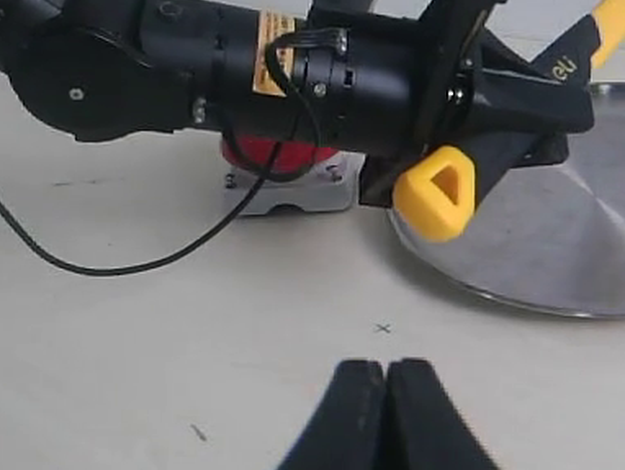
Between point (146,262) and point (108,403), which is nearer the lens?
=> point (108,403)
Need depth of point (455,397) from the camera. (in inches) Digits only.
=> 15.1
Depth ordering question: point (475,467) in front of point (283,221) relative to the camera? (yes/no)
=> Yes
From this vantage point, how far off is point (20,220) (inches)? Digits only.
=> 23.7
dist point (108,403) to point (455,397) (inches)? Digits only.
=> 7.0
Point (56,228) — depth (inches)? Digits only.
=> 23.0
